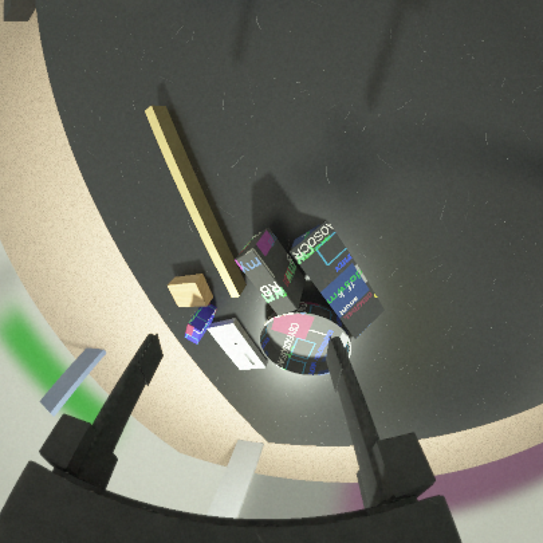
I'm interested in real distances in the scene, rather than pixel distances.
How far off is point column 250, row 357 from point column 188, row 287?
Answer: 14.6 centimeters.
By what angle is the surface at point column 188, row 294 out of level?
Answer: 0 degrees.
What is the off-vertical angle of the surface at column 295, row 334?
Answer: 90 degrees.
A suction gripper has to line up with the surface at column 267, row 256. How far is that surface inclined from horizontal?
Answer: 89 degrees.
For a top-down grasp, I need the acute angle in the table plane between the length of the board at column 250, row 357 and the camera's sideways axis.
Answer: 62 degrees.
